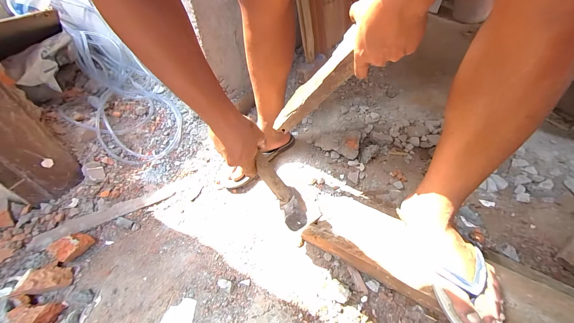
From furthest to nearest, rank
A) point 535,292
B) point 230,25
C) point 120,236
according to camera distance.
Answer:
point 230,25
point 120,236
point 535,292

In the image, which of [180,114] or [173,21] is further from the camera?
[180,114]

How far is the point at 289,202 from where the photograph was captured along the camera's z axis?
482mm

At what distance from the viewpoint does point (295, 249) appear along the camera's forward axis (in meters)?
0.578

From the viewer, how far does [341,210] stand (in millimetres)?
635

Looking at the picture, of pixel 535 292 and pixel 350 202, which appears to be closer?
pixel 535 292

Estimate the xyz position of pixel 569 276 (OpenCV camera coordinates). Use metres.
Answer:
(0.576, 0.234, 0.512)

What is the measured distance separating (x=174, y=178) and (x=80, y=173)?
0.249 metres

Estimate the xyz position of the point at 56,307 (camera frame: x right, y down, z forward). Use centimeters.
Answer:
(-44.8, 28.3, 48.7)

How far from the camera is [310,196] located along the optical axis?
679 mm

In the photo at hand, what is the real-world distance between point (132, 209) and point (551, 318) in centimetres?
88.3

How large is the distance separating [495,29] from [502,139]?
0.458 ft

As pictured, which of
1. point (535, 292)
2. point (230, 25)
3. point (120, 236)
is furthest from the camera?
point (230, 25)

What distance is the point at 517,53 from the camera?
0.288 m

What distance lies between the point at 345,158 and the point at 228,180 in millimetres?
349

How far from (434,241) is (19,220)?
923 mm

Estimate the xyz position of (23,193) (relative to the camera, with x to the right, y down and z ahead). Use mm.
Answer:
(-612, 74, 584)

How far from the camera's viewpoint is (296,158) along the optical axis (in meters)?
0.762

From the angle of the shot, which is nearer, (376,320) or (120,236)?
(376,320)

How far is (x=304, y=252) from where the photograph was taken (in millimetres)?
573

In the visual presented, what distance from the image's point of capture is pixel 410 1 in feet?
0.873

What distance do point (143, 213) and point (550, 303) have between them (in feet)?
2.819

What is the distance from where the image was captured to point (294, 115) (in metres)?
0.538
